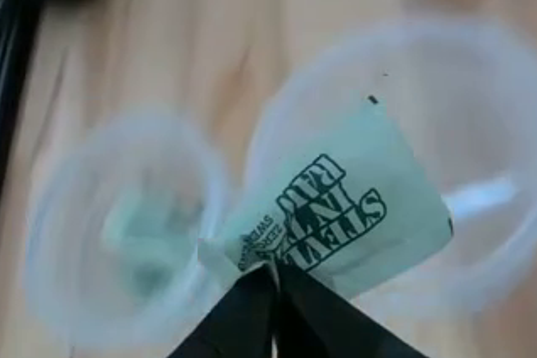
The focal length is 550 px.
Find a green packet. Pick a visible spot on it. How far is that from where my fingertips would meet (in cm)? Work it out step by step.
Where the fingertips would meet: at (279, 291), depth: about 11.0 cm
Green packet: at (347, 216), depth: about 10.7 cm
Ahead = object depth - fingertip depth = 10.7 - 11.0 = -0.3 cm
Right of the fingertips: about 1.3 cm
Down from the fingertips: about -1.5 cm
Distance = sqrt(ahead^2 + right^2 + down^2) = sqrt((-0.3)^2 + 1.3^2 + (-1.5)^2) = 2.0 cm
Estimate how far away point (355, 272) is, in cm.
11.0
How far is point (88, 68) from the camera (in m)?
0.425
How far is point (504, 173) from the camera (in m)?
0.235
